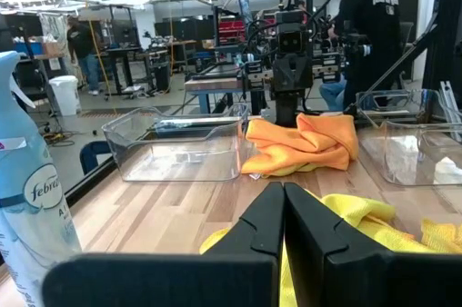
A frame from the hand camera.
If this photo were rotated a quarter turn clockwise, which part would the small white tag at (13, 143) end up in, top or bottom?
Answer: top
If the photo were rotated a quarter turn counterclockwise, would the spray bottle at (11, 170) end up nearer the top or bottom?
Answer: bottom
